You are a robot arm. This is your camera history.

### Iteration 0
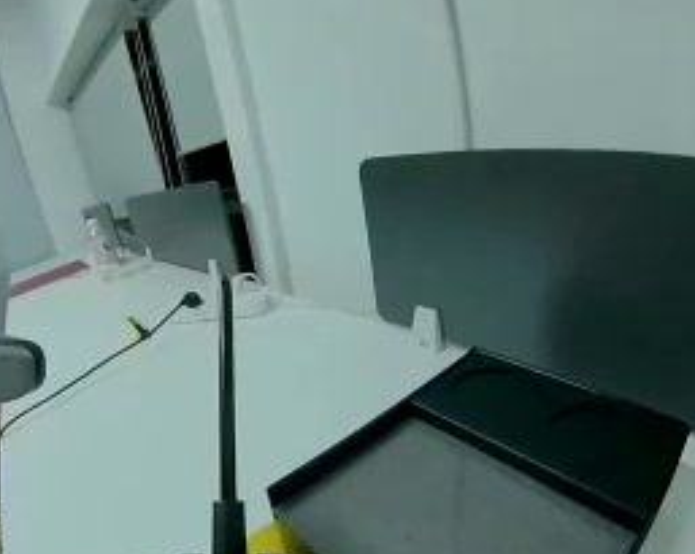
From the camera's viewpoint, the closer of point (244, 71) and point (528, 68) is point (528, 68).
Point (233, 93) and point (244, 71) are 5.2 centimetres apart.

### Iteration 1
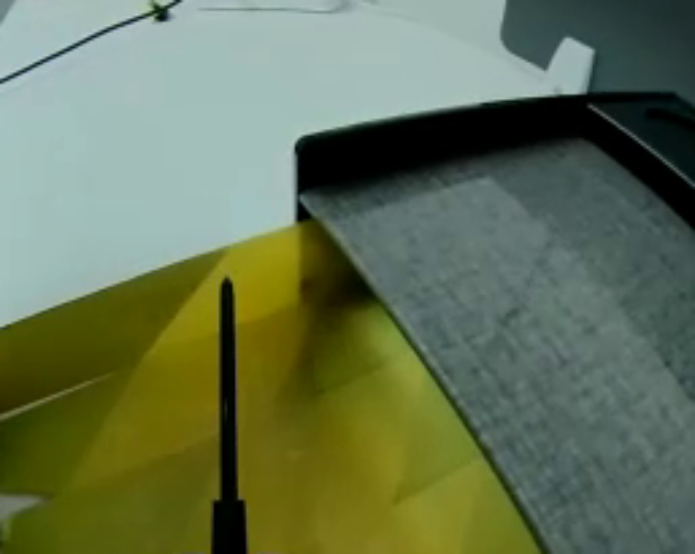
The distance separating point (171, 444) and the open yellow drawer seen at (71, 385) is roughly 5.2 centimetres.
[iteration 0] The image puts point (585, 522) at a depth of 22.8 centimetres.
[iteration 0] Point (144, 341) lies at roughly 71.3 centimetres from the camera.
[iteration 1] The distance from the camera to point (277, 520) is 11.8 centimetres.
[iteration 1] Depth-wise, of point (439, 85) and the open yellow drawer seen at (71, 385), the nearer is the open yellow drawer seen at (71, 385).
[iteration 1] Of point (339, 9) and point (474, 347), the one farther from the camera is point (339, 9).
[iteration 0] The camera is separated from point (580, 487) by 24.3 centimetres.
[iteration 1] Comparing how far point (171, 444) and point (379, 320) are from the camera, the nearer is point (171, 444).
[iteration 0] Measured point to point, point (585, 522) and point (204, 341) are 61.4 centimetres apart.
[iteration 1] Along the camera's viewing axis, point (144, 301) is 13.1 centimetres out.
